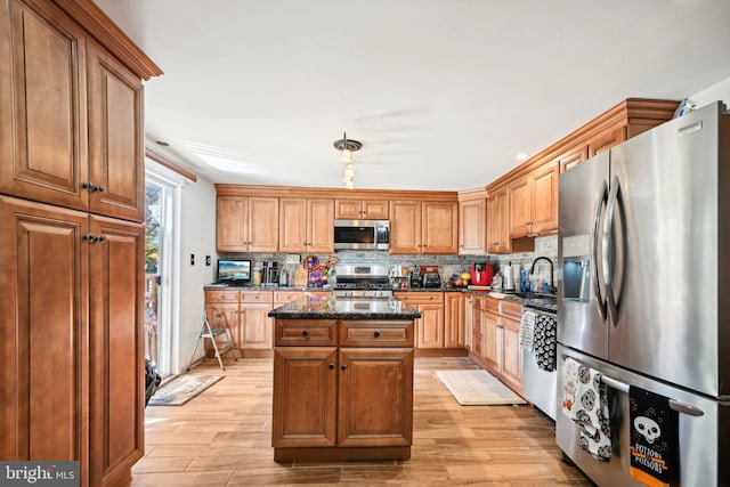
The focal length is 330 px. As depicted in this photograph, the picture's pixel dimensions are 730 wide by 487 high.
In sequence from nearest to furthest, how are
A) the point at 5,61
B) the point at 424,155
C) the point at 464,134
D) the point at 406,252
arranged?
the point at 5,61 < the point at 464,134 < the point at 424,155 < the point at 406,252

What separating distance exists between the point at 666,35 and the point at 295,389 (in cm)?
257

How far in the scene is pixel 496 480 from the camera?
6.28 feet

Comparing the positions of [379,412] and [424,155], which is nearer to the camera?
[379,412]

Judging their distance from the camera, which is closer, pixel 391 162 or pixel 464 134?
pixel 464 134

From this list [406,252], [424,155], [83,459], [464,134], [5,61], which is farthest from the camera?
[406,252]

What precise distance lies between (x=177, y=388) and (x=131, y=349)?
5.87 ft

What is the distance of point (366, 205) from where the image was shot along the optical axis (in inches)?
187

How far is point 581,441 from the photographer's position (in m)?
1.79

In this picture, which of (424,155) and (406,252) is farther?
(406,252)

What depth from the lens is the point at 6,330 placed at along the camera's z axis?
1.08m

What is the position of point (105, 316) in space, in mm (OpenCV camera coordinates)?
(-1200, 338, 1520)

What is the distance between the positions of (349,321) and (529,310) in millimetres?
1661

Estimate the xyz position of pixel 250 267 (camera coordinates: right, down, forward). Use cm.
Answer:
(-165, 35, 473)

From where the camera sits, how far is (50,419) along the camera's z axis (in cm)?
125

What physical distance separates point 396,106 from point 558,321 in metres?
1.75

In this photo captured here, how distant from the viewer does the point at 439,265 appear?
5.08 metres

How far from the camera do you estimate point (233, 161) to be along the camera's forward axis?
11.3 feet

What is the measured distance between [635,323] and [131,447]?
2601 mm

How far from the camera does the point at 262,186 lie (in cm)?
455

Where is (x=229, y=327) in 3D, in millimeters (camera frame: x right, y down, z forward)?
(-1724, 1077, 4191)

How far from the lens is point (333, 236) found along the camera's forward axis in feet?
15.3

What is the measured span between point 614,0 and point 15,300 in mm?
2439
